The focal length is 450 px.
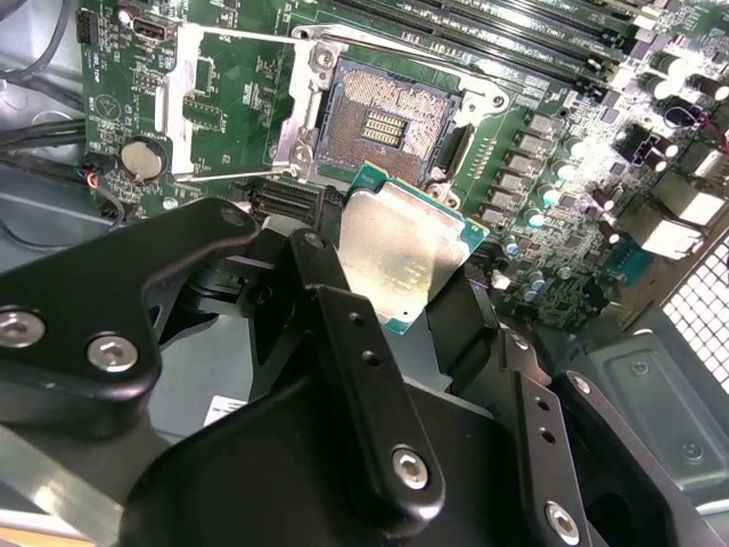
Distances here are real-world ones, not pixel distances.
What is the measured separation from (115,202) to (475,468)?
22.5cm

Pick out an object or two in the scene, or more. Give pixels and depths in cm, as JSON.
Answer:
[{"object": "cpu cover", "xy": [234, 108], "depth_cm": 21.6}]

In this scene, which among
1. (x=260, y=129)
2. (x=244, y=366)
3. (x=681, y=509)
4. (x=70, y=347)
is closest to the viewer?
(x=70, y=347)

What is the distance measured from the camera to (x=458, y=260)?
148 mm

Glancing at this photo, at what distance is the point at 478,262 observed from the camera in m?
0.260

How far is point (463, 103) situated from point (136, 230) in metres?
0.165

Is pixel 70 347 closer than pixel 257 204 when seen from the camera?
Yes

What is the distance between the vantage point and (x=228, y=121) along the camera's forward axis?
220 mm

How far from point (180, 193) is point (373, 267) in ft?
0.477

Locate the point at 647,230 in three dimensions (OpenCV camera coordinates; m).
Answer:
(0.141, -0.019, 0.221)

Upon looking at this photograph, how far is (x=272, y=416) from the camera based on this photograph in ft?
0.230

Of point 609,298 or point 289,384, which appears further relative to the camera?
point 609,298

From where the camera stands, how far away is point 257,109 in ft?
0.710

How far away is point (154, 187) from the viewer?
0.794 ft

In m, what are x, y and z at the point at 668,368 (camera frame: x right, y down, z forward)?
(0.145, 0.047, 0.212)

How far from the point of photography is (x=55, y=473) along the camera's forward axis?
0.194 ft

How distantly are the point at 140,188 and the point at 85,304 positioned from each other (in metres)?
0.197

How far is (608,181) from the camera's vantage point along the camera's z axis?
0.762 ft
